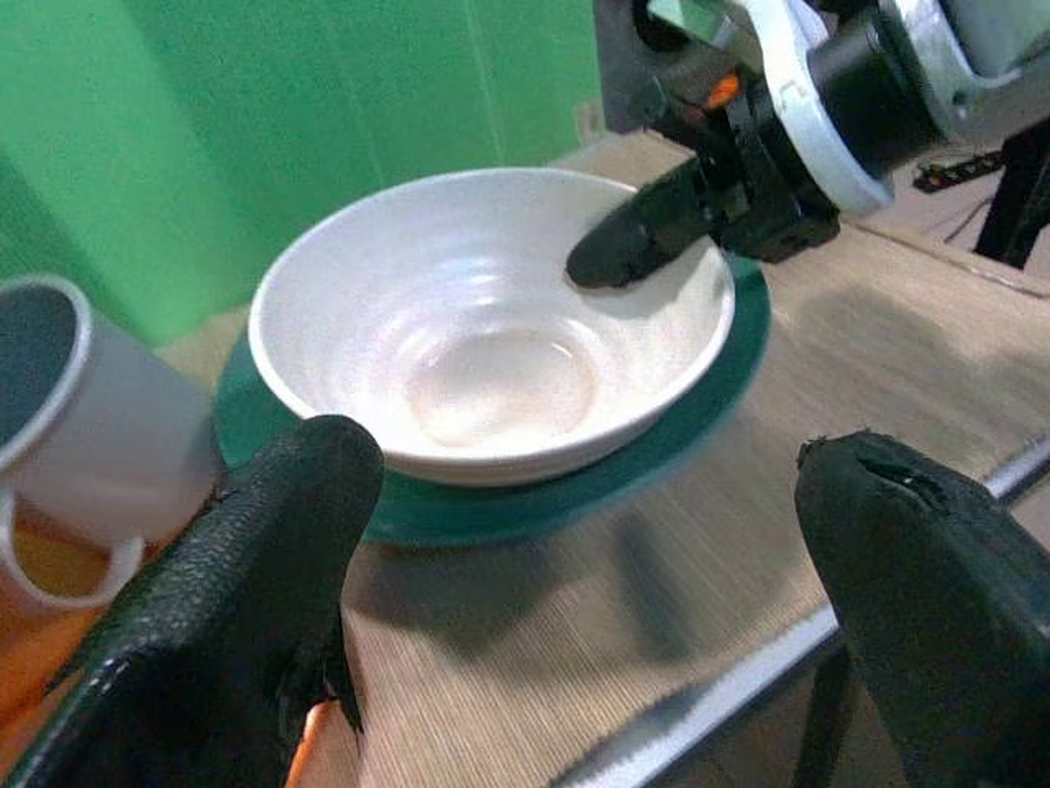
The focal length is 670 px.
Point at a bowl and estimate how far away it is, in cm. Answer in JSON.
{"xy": [424, 316], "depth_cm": 28.9}
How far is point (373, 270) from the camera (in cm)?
27.8
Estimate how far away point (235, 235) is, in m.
0.364
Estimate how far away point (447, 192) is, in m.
0.291
